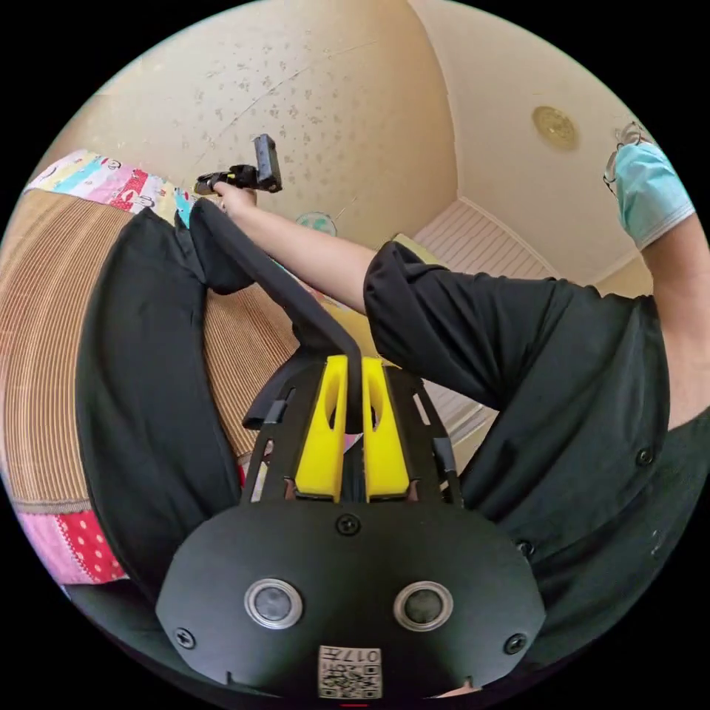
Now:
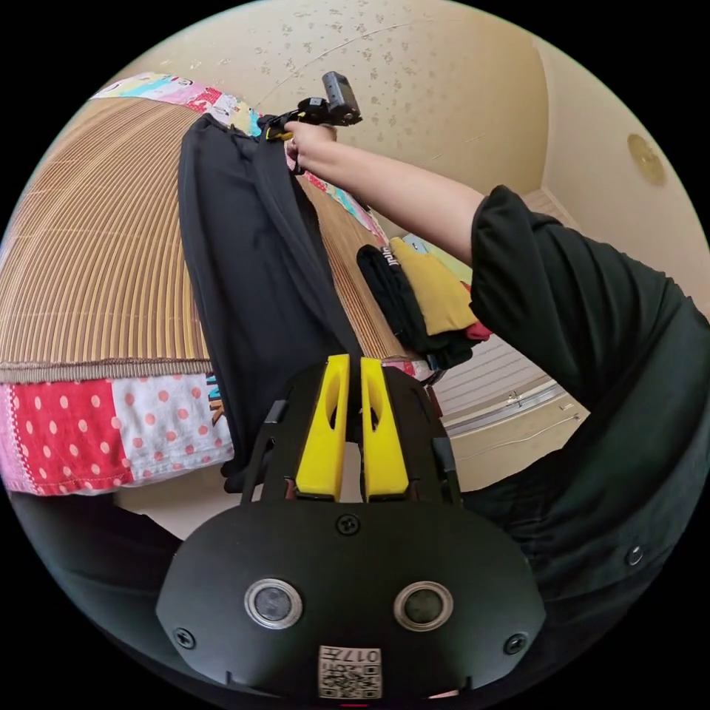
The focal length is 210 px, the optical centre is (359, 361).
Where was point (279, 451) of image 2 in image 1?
on the gripper
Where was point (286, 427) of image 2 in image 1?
on the gripper
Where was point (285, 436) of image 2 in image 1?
on the gripper
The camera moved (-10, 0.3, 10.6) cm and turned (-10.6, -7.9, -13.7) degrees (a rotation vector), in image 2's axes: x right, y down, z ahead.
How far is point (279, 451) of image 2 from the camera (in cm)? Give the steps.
In image 1: it moves with the camera, so can't triangulate
Depth ≈ 6.9 cm
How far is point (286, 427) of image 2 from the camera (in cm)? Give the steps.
In image 1: it moves with the camera, so can't triangulate
Depth ≈ 7.8 cm
